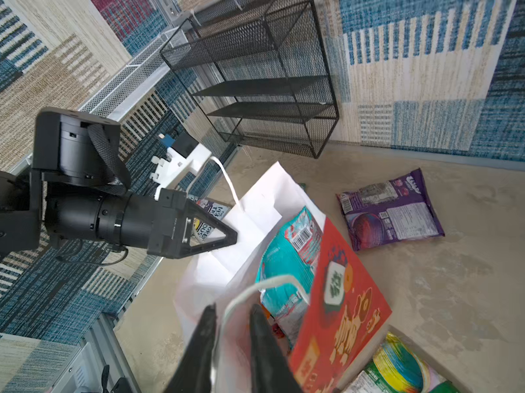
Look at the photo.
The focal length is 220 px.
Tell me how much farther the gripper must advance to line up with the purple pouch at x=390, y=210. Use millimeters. 292mm.
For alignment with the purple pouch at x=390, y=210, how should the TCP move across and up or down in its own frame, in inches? Right: 12in, down: 5in.
